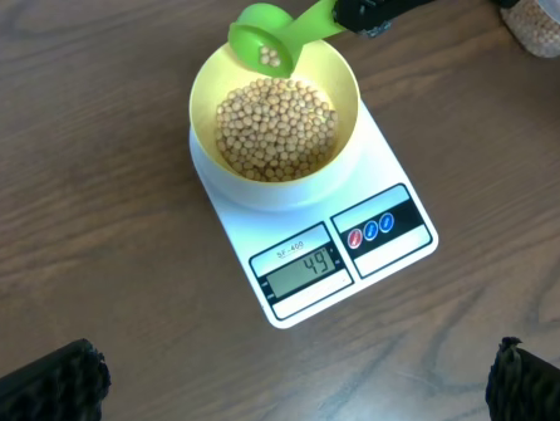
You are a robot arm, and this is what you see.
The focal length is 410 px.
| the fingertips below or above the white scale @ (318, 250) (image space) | below |
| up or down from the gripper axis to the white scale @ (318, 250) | down |
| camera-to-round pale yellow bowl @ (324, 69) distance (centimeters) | 30.9 |
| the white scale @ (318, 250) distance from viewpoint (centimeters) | 32.4 |
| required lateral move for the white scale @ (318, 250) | right |
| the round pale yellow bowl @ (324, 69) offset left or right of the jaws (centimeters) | right: 1.8 |
